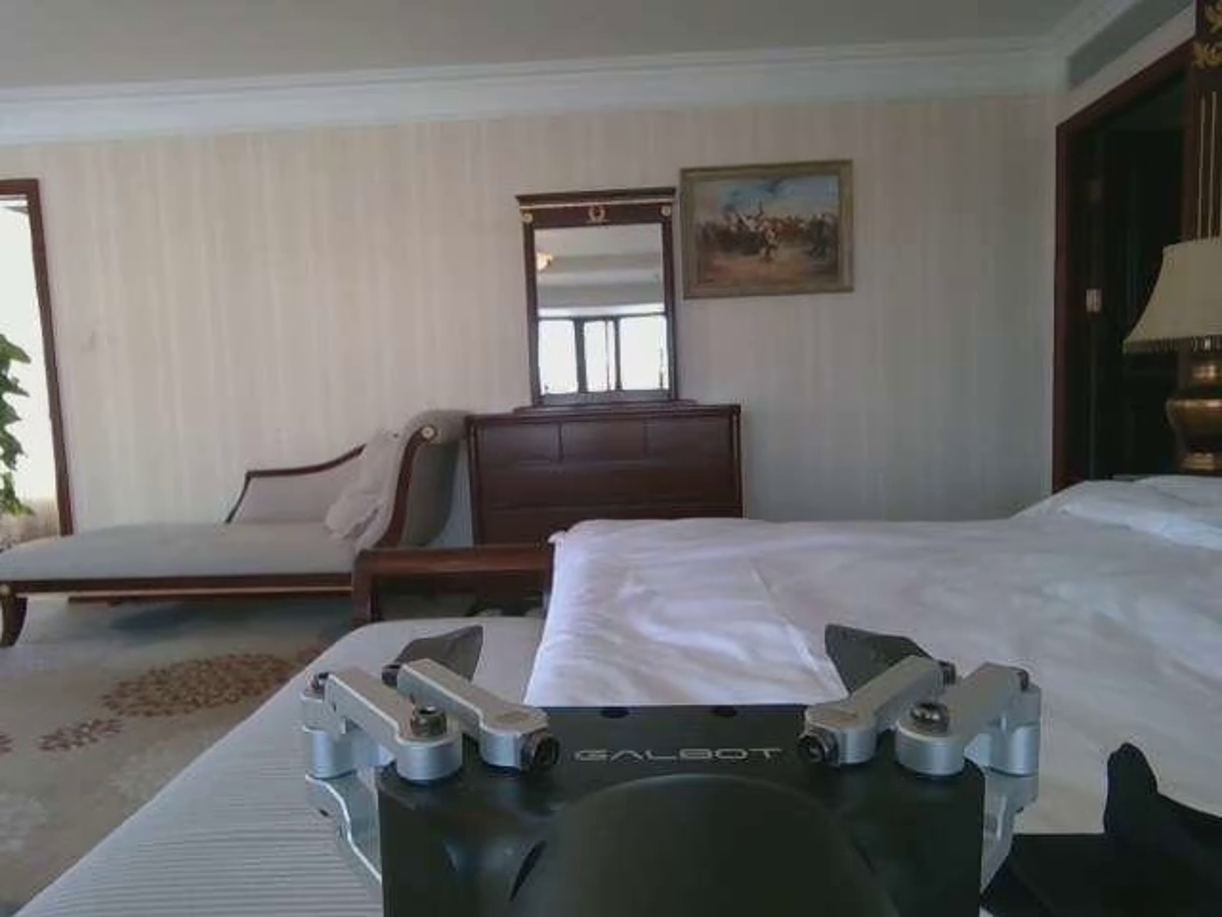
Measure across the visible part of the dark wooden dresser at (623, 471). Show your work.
True size ≈ 112.5 cm
Opposite edges: (470, 478), (739, 467)
Apparent size = √((739 - 470)² + (478 - 467)²) = 269 px
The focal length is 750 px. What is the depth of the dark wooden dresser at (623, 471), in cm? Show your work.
Depth = focal length × true size / apparent size = 750 × 112.5 / 269 = 313.7 cm
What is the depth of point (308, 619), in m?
3.19
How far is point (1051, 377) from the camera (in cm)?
355.6
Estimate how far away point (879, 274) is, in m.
3.53
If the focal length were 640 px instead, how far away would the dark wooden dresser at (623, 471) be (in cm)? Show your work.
Depth = focal length × true size / apparent size = 640 × 112.5 / 269 = 267.7 cm
